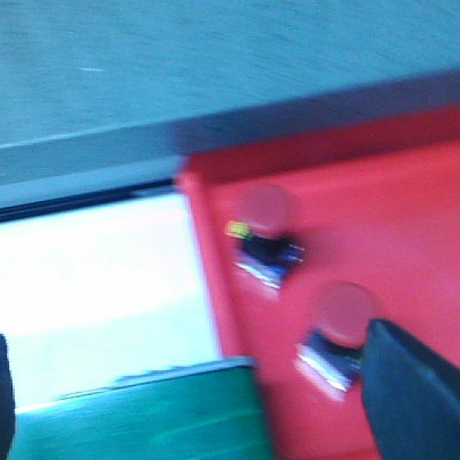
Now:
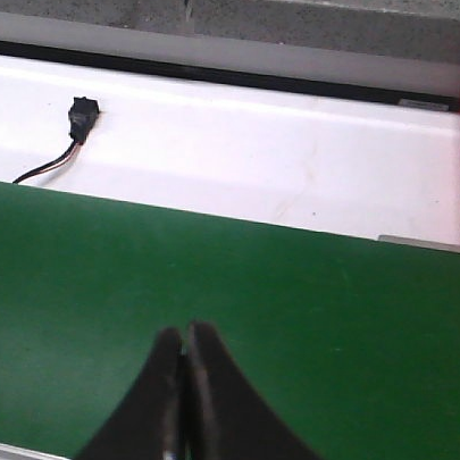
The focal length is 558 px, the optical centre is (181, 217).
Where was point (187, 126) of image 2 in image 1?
out of view
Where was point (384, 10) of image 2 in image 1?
[63, 137]
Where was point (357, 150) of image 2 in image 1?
[104, 260]
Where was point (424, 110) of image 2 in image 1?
[158, 196]
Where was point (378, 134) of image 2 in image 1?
[121, 236]
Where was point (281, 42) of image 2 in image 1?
out of view
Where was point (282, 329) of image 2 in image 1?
out of view
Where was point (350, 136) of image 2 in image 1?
[95, 247]
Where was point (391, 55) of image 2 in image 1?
[95, 167]
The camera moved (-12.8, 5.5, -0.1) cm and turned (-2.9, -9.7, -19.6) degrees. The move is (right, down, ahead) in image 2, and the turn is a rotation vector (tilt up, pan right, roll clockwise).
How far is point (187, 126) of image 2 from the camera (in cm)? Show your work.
In image 1: out of view, so can't triangulate
Estimated depth ≈ 46.1 cm
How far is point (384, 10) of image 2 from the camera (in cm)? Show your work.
In image 1: (63, 137)
Lens distortion: small
Without the rotation = (63, 137) rotated by (2.9, 9.7, 19.6) degrees = (195, 91)
Disparity in x = 195 - 384 = -189 px
Pixels from centre = 195 - 181 = 14 px
Depth = (focal length · move right - pixels from centre · move ahead) / disparity = (558 · (-12.8) - 14 · (-0.1)) / (-189) = (-7142.4 - (-1.4)) / (-189) = -7141 / (-189) = 37.8 cm
